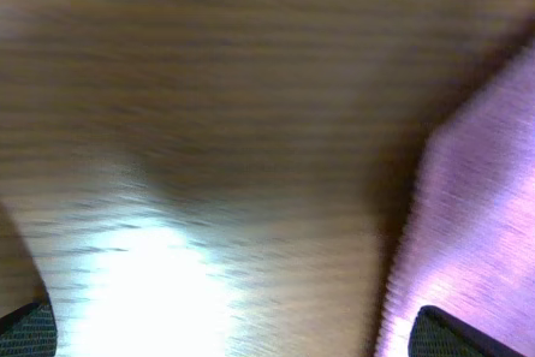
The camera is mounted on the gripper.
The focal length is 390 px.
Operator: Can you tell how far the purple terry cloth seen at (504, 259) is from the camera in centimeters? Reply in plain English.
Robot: The photo places the purple terry cloth seen at (504, 259) at a depth of 12.0 centimeters.
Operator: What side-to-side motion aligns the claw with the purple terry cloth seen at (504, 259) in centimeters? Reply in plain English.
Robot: Measured left/right from the fingertips, the purple terry cloth seen at (504, 259) sits 8.7 centimeters right.
